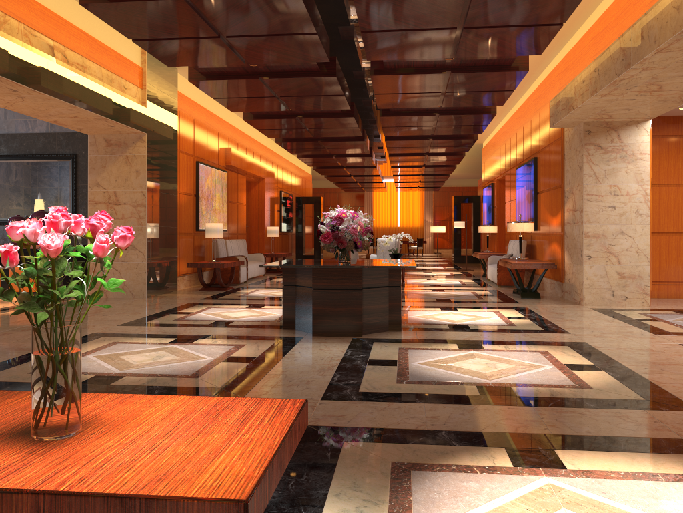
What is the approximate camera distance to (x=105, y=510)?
46.8 inches

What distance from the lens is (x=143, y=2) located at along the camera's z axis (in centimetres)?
567

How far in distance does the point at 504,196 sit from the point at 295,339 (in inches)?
484

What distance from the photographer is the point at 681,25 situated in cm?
487

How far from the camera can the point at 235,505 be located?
116cm

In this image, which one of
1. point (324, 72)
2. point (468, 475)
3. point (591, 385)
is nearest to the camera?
point (468, 475)

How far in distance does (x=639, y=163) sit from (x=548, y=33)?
3.21 metres

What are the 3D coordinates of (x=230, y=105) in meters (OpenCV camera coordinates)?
(-1.91, -2.19, 10.17)

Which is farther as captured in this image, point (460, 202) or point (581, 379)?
point (460, 202)

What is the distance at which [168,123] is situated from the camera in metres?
10.7

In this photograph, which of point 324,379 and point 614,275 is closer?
point 324,379

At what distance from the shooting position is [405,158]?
17.3 m

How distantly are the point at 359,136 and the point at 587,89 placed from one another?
722 centimetres

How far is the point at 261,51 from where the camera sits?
7.17 m

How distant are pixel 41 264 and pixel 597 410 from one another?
3238 mm

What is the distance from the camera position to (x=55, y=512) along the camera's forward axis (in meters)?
1.20

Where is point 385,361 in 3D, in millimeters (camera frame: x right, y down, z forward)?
(371, 1070, 4942)

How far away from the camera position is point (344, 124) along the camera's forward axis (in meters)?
12.0

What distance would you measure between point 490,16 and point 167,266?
23.4 feet

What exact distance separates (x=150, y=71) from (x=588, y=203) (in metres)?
7.35

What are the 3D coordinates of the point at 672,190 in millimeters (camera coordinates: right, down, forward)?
(5439, -702, 9706)

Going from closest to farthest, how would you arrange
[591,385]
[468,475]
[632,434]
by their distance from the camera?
[468,475] < [632,434] < [591,385]

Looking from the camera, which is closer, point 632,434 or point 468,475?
point 468,475
